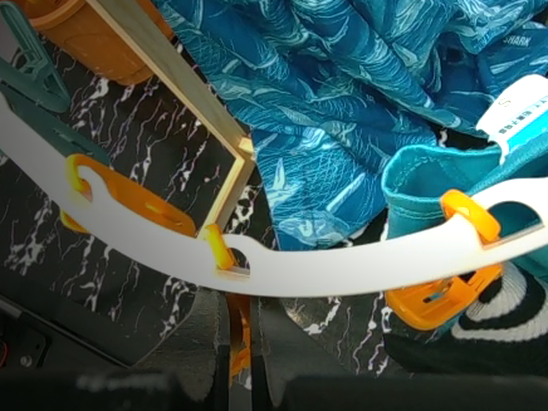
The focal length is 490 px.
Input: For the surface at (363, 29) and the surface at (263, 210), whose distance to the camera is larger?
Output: the surface at (263, 210)
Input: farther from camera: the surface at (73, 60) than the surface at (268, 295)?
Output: yes
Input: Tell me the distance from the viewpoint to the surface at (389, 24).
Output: about 0.36 meters
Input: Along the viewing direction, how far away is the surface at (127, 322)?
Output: about 0.56 meters
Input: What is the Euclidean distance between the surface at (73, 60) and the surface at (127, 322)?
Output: about 0.43 meters
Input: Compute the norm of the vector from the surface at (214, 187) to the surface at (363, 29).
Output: about 0.28 meters
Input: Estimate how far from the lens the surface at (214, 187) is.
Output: about 0.58 meters
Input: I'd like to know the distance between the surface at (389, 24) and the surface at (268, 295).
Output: about 0.30 meters
